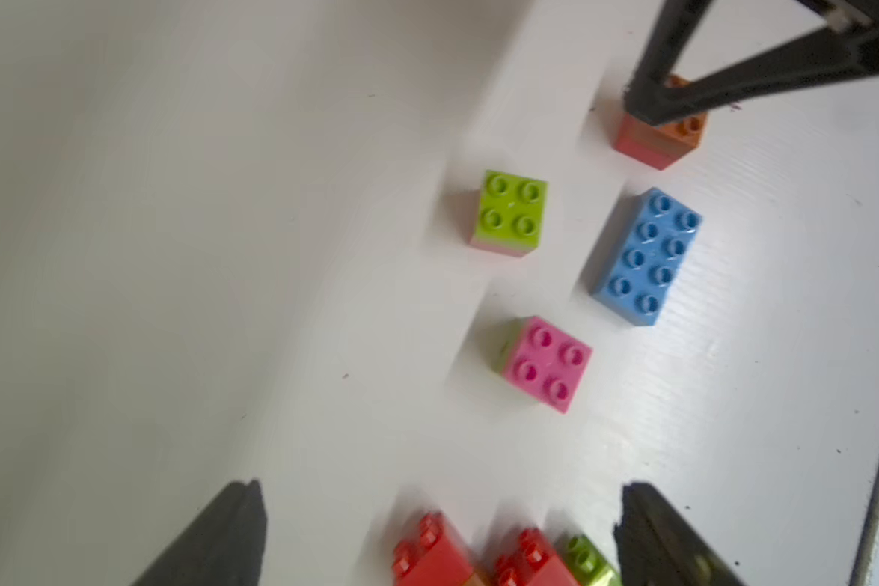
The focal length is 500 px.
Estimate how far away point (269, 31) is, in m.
0.298
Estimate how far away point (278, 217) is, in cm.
27.7
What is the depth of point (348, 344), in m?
0.267
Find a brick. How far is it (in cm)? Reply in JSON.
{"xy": [545, 358], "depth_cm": 23.3}
